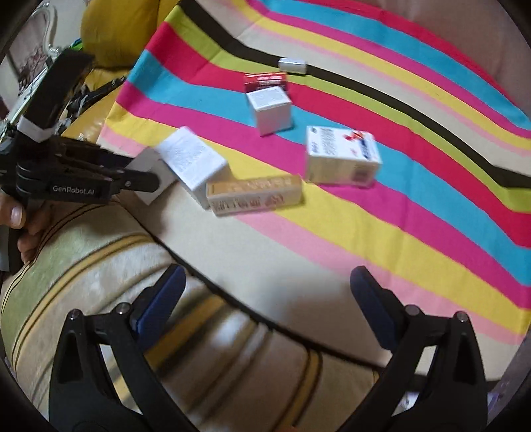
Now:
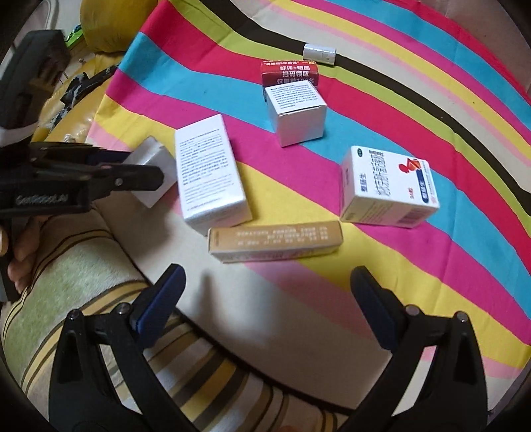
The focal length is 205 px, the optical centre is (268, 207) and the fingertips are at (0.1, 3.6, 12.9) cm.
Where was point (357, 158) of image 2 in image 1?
[311, 133]
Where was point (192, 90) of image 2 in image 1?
[190, 99]
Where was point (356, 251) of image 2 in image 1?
[319, 203]
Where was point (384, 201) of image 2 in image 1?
[331, 158]
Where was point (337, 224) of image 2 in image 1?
[298, 177]
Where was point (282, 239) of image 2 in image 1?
[258, 185]
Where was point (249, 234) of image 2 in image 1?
[234, 183]
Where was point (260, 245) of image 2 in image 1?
[241, 190]
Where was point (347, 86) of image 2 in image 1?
[314, 90]
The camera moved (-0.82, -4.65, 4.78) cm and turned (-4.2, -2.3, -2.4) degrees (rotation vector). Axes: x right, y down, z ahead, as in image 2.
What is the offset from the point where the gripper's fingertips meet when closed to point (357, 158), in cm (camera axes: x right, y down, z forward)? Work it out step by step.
In image 1: (311, 133)
Lens distortion: small
Corrected for the turn = (311, 133) rotated by (4.2, 2.3, 2.4) degrees = (325, 117)
Parallax in y = 117 − 158 = -41 px
Pixels from centre = 117 − 207 = -90 px
Depth = (focal length × move down − pixels from centre × move ahead) / parallax = (205 × (-4.65) − (-90) × 4.78) / (-41) = (-953.25 − (-430.2)) / (-41) = -523.05 / (-41) = 12.8 cm
Right of the camera ≈ 6.1 cm
Down from the camera ≈ -3.3 cm
From the fingertips = (right, down, depth) − fingertips = (6.1, -3.3, 12.8) − (0.1, 3.6, 12.9) = (6.0, -6.9, -0.1) cm
Between the fingers? no
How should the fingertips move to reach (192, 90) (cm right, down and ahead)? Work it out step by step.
In image 1: (190, 99)
Lens distortion: too large to triangulate
Depth ≈ 22.2 cm
Right of the camera ≈ -9.8 cm
Down from the camera ≈ -15.2 cm
From the fingertips = (right, down, depth) − fingertips = (-9.8, -15.2, 22.2) − (0.1, 3.6, 12.9) = (-9.9, -18.8, 9.3) cm
Between the fingers? no
